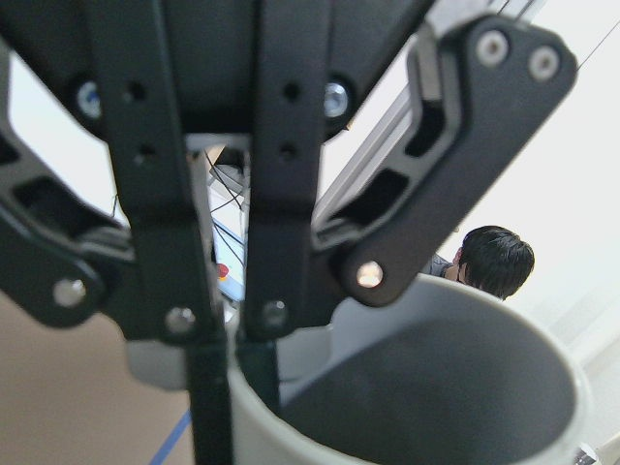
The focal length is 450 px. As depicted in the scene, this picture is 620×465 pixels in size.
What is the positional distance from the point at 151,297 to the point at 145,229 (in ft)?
0.041

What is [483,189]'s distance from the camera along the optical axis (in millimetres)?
74

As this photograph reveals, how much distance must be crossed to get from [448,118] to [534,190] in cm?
252.4

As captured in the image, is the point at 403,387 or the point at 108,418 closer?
the point at 403,387

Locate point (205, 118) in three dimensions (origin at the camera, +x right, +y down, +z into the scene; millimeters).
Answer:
(-17, -18, 70)

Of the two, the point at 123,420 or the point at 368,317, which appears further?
the point at 123,420

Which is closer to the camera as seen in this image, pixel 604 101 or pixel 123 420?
pixel 123 420

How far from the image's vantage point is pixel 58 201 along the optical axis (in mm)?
84

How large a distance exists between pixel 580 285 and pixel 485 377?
2.694 meters

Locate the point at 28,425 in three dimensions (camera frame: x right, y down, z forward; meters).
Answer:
(-0.242, 0.167, 0.382)

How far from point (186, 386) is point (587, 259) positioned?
272.9cm

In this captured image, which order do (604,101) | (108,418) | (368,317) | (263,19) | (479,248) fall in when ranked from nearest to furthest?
1. (263,19)
2. (368,317)
3. (108,418)
4. (479,248)
5. (604,101)

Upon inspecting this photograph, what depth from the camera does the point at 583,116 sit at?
219.4 centimetres

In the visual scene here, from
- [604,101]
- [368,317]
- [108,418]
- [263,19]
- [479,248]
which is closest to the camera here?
[263,19]

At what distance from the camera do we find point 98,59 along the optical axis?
62 mm

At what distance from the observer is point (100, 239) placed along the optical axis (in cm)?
8.2

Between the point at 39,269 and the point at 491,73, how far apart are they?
78 mm

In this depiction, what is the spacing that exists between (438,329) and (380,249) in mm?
67

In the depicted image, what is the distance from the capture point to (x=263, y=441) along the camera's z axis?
0.077m

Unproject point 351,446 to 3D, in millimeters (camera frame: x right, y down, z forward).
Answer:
(13, 70, 145)

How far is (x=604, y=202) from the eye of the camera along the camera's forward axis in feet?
7.497

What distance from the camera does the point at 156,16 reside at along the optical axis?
61 millimetres

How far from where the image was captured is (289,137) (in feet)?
0.224
